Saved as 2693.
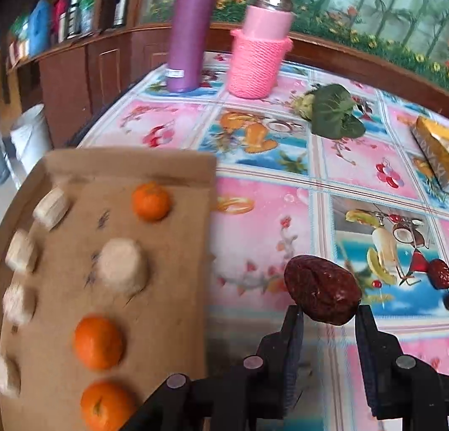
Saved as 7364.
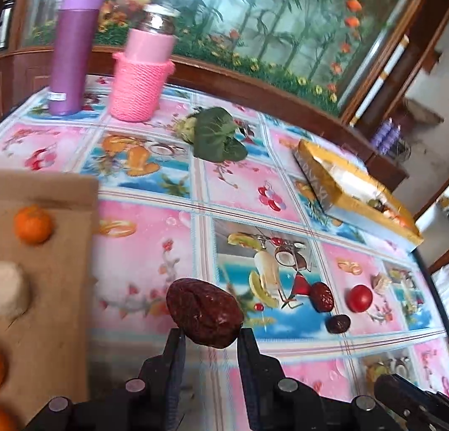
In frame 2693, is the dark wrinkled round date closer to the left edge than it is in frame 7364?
no

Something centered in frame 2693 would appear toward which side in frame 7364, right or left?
left

